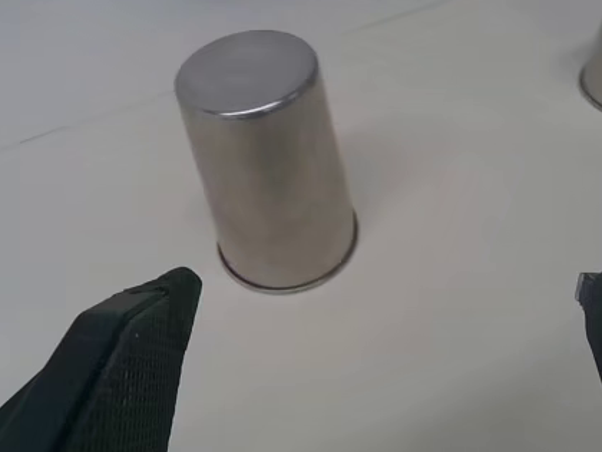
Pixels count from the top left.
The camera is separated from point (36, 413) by 6.2 centimetres.
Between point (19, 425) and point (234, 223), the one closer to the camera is point (19, 425).
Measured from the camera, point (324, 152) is 19.8 centimetres away.
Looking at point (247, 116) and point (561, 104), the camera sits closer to point (247, 116).
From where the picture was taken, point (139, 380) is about 7.7 centimetres away.
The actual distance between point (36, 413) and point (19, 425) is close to 0.2 centimetres.
